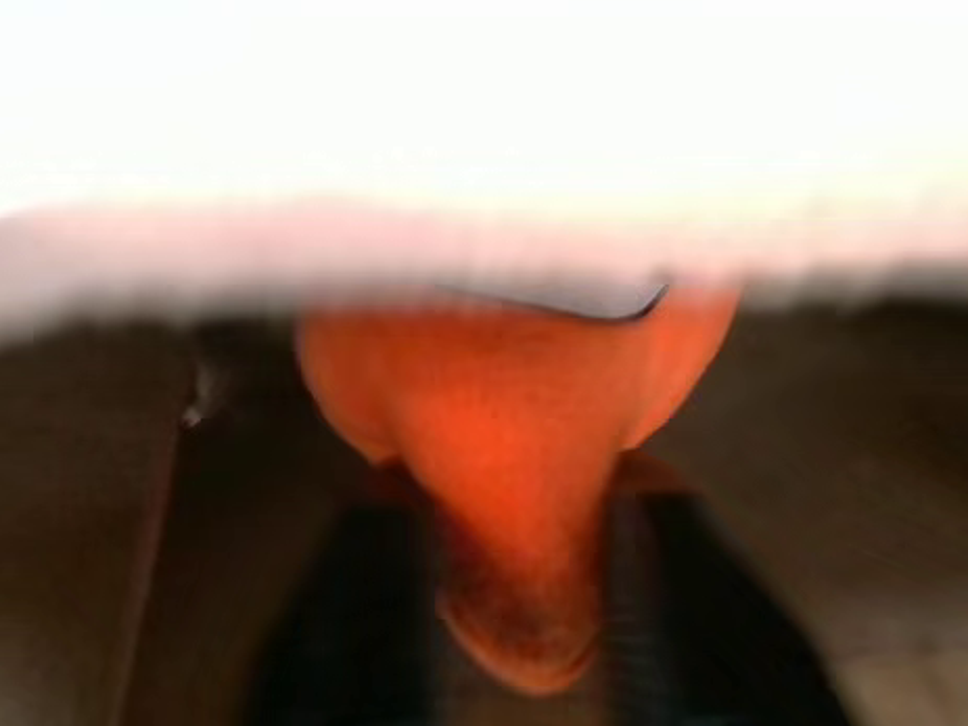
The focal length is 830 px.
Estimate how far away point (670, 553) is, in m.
0.075
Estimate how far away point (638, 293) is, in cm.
8.1
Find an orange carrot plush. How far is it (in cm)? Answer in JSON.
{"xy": [511, 411], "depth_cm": 8.6}
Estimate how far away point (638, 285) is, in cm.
8.1
